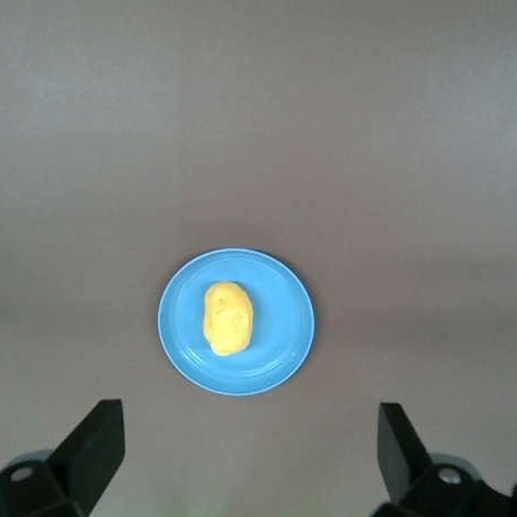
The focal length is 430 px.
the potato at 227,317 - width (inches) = 2.3
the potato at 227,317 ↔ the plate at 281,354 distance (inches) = 3.8
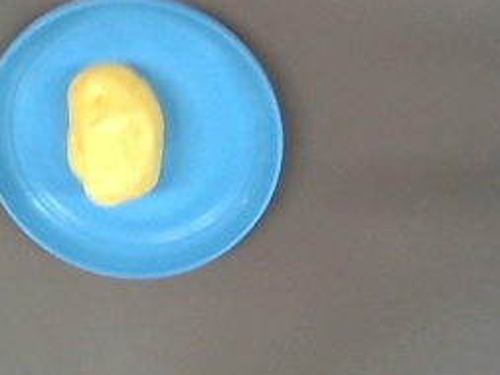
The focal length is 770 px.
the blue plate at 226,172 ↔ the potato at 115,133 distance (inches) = 3.4
